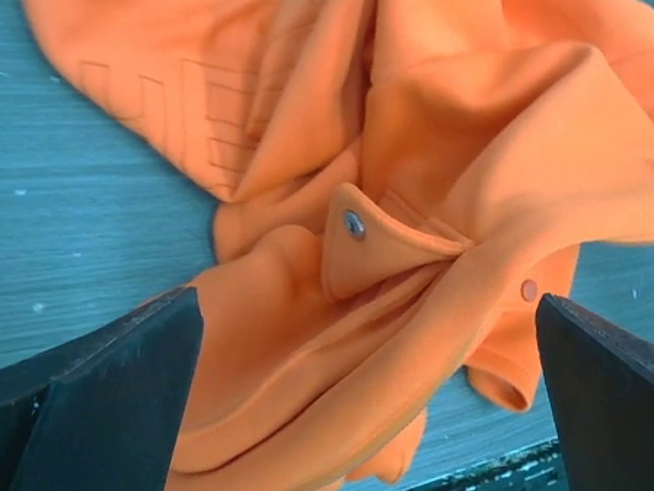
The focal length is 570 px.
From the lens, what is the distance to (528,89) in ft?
0.934

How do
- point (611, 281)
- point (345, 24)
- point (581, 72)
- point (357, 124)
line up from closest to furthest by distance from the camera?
point (581, 72)
point (345, 24)
point (357, 124)
point (611, 281)

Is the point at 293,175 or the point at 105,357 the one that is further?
the point at 293,175

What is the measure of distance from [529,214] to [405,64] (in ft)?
0.393

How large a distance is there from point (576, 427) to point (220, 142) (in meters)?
0.293

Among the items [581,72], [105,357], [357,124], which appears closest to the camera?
[105,357]

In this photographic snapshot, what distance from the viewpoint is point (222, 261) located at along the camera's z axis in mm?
353

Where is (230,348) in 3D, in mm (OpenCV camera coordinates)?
(-50, 55, 308)

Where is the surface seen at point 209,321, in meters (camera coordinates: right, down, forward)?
(-0.063, 0.041, 0.313)

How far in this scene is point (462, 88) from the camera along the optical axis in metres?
0.291

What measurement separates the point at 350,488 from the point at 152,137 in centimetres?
24.7

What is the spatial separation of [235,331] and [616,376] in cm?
24.0

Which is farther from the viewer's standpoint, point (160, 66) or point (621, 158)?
point (160, 66)

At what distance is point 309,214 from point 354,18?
0.115 meters

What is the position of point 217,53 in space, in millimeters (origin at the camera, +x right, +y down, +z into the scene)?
(-71, -126, 380)

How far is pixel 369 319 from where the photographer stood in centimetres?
23.8

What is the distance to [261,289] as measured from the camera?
0.321 meters

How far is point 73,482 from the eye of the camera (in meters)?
0.089

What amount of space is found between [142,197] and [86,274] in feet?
0.182

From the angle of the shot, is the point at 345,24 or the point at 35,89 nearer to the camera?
the point at 345,24

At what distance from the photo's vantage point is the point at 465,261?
210 millimetres

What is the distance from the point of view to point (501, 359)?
0.387 m

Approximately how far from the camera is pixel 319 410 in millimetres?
229
